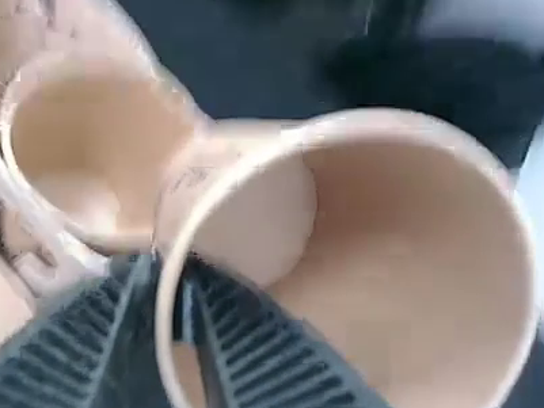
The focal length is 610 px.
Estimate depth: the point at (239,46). Around 46.7 cm.
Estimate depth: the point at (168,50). Around 43.1 cm.
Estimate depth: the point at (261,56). Around 47.7 cm.
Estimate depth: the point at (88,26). Around 23.5 cm.
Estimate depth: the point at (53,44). Around 25.3 cm.
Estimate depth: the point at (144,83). Around 23.6 cm.
